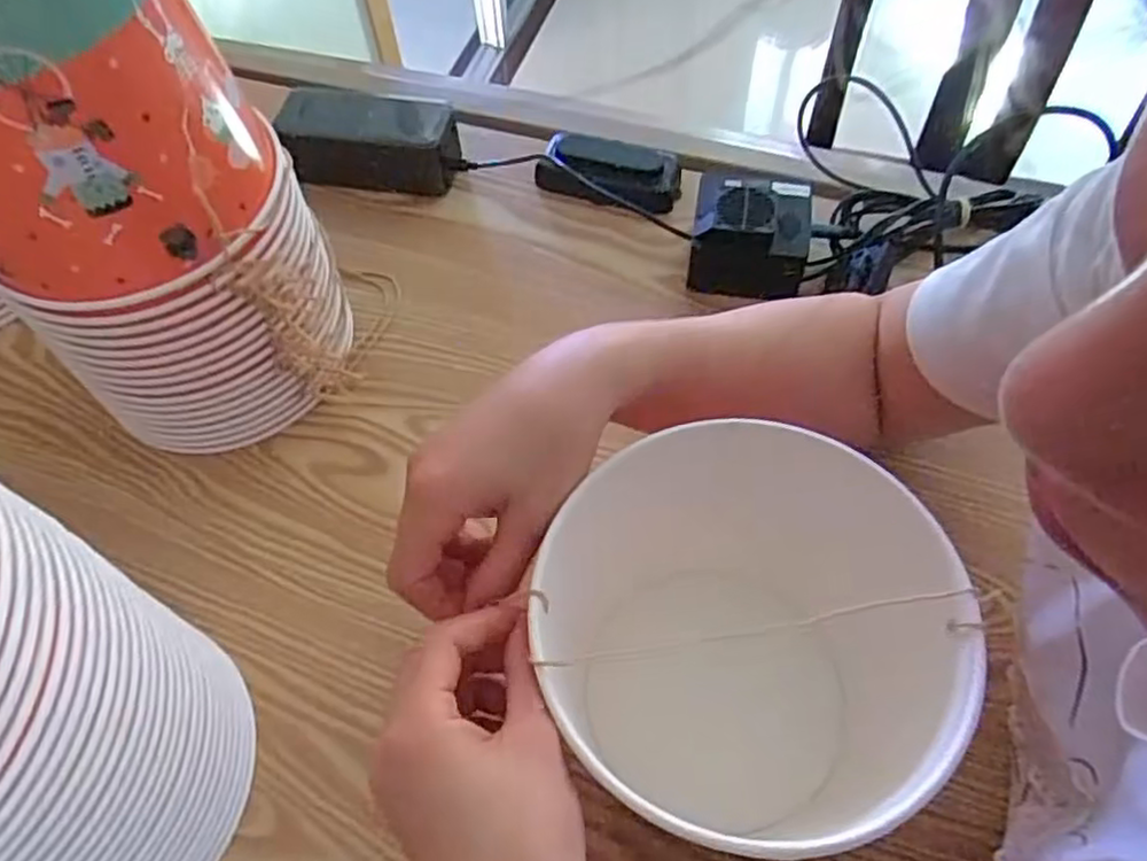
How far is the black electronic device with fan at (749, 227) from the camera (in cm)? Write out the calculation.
Opposite edges: (749, 176), (749, 299)
True size ~ 8.5 cm
Size in the image = 299 - 176 = 123 px
Focal length ~ 780 px
Depth = focal length * true size / size in the image = 780 * 8.5 / 123 = 53.9 cm
